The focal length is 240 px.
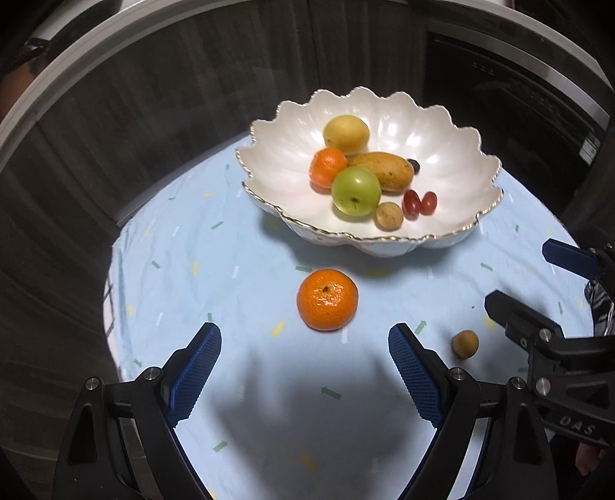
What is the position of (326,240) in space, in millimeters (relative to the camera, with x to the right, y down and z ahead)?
(16, -15, 170)

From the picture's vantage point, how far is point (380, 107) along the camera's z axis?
0.284 m

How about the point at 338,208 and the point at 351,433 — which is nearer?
the point at 351,433

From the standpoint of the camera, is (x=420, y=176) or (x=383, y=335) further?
(x=420, y=176)

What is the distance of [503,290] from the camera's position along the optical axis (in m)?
0.173

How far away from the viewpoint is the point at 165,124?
35.1 cm

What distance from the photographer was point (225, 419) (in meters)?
0.153

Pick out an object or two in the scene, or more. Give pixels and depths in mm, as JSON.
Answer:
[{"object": "mandarin", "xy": [327, 299], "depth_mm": 166}]

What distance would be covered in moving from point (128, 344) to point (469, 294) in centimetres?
34.7

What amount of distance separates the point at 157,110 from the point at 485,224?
562mm

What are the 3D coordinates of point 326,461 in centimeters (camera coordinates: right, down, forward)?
(1.6, 14.9, 12.9)

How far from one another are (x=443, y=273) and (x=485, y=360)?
9.3 centimetres

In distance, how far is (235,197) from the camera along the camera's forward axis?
28.3 cm

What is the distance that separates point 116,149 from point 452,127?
57.5 centimetres

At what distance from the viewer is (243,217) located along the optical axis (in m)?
0.262

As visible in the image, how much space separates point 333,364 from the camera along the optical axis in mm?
171

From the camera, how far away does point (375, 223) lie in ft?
0.744

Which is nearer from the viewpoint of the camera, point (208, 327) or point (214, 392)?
point (208, 327)
